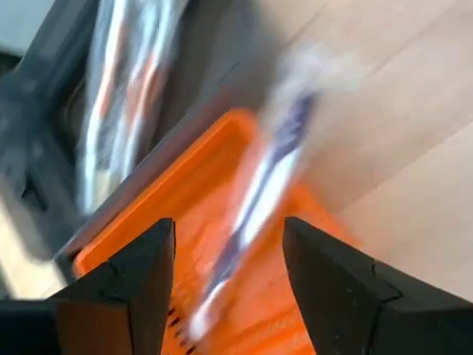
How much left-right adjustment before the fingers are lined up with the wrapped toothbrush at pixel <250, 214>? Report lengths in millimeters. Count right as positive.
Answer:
15
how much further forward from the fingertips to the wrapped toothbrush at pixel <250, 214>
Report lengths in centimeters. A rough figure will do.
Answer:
4
